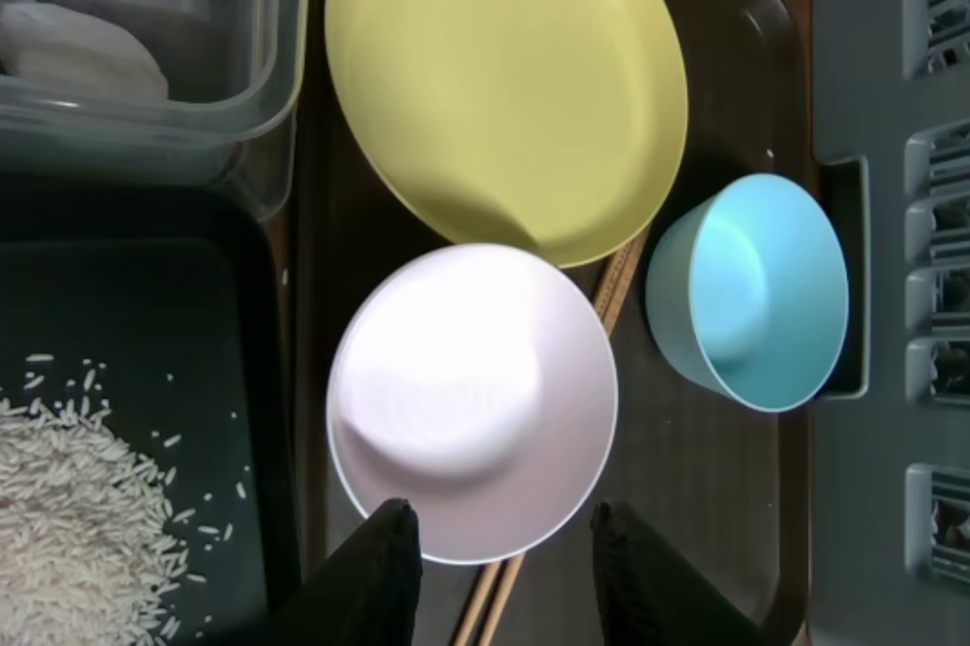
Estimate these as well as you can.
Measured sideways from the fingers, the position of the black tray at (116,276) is 13.7 cm left.
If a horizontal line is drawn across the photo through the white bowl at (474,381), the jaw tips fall below it.
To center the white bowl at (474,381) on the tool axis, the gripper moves 1.2 cm left and 7.0 cm down.
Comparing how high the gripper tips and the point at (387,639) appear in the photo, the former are higher.
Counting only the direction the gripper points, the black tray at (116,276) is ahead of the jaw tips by 12.3 cm.
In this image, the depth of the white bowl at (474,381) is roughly 26.7 cm.
